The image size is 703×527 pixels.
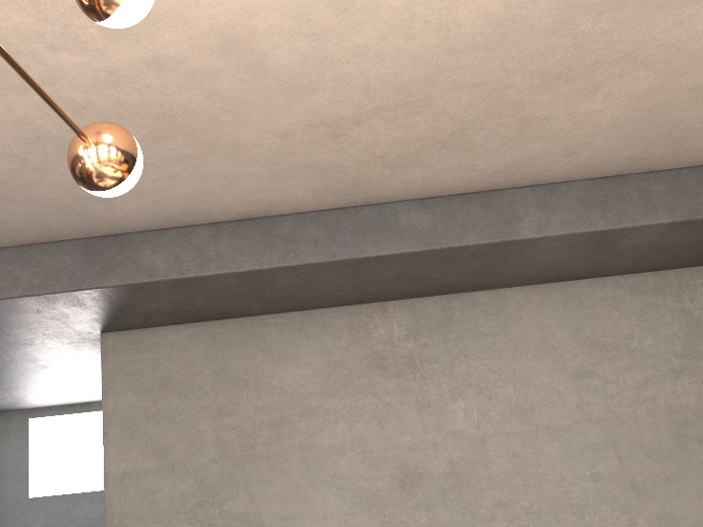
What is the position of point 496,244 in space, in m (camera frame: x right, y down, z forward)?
(0.76, -0.09, 4.66)

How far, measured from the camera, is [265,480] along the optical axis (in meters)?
4.96

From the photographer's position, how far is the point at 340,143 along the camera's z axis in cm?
412

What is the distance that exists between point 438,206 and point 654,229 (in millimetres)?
1138

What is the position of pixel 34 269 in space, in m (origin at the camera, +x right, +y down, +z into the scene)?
(-1.72, 0.03, 4.72)

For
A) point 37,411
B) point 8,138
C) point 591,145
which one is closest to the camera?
point 8,138

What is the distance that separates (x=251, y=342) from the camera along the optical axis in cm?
528

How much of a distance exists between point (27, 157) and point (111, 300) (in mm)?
1124

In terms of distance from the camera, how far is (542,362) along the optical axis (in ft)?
16.8

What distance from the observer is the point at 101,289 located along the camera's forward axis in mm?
4684

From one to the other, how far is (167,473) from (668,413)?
9.60ft

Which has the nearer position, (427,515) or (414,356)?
(427,515)

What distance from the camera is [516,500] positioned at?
4.84 metres

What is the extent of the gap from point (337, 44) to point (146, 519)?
2965 mm

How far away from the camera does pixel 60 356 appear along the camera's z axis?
5.71 meters

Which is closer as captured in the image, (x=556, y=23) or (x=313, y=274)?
(x=556, y=23)

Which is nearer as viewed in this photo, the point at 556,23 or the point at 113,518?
the point at 556,23

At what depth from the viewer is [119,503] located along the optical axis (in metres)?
4.96

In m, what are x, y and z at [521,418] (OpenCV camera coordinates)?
(0.99, 0.90, 5.01)

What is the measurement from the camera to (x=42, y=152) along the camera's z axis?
3930 mm

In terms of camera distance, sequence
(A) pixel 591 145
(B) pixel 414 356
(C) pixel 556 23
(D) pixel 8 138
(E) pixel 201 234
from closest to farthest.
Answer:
1. (C) pixel 556 23
2. (D) pixel 8 138
3. (A) pixel 591 145
4. (E) pixel 201 234
5. (B) pixel 414 356

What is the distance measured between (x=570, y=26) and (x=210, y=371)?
9.44ft

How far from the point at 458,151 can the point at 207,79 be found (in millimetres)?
1334
